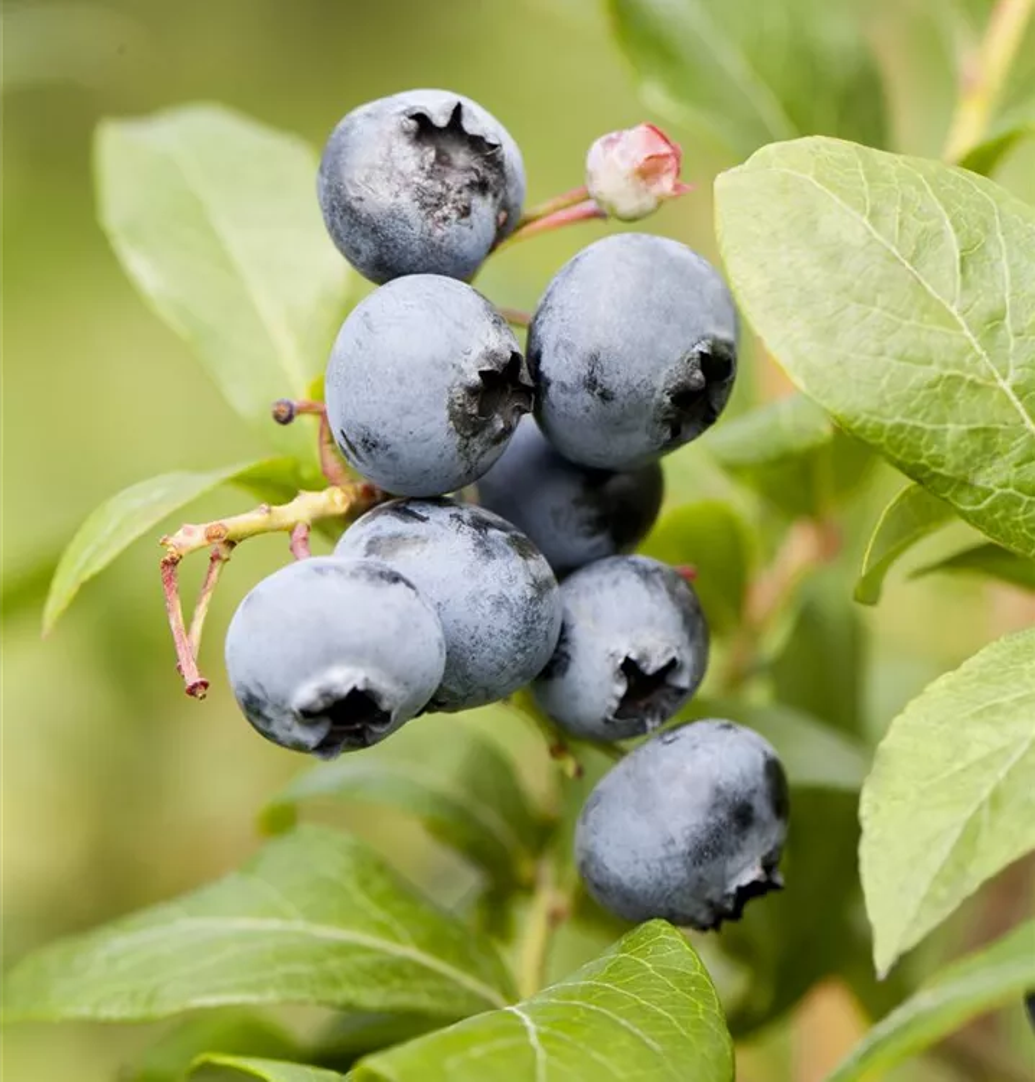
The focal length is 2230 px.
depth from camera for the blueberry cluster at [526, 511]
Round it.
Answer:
Close to 17 centimetres.
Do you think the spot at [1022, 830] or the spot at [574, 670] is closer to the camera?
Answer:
The spot at [1022, 830] is in front.
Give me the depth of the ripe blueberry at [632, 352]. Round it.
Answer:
That's 16 centimetres.
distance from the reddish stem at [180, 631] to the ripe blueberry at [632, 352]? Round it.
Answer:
Roughly 4 centimetres.
